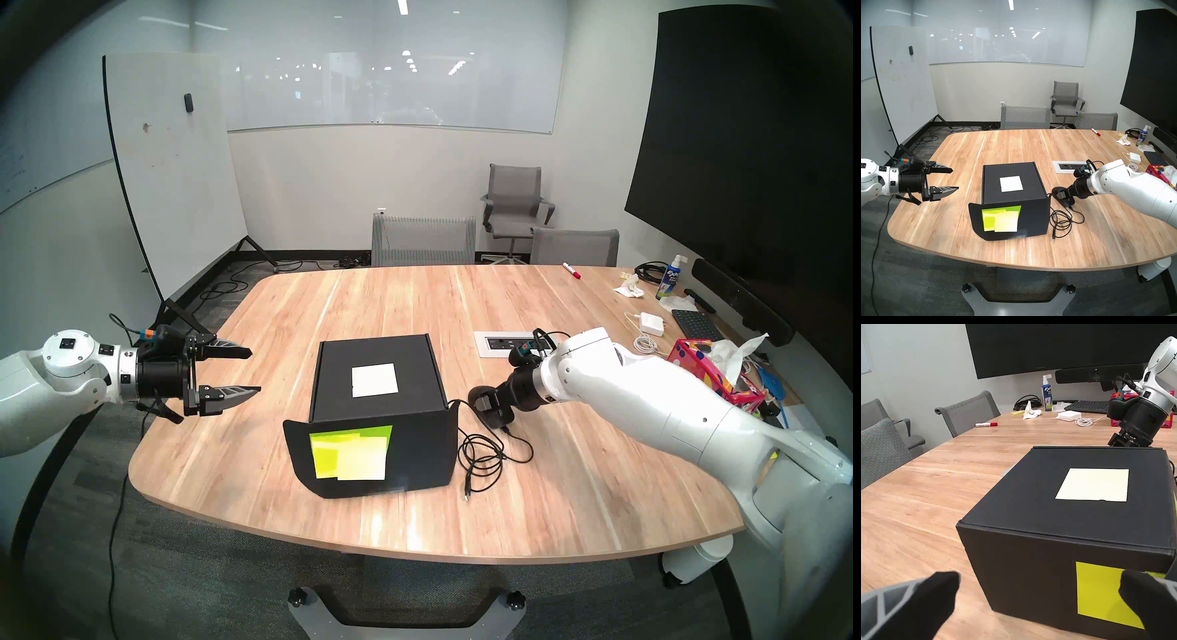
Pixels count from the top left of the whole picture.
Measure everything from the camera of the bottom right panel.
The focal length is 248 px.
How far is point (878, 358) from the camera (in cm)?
203.9
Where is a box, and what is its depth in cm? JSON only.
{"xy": [1070, 512], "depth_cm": 25.0}
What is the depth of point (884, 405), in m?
2.35
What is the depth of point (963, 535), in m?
0.26
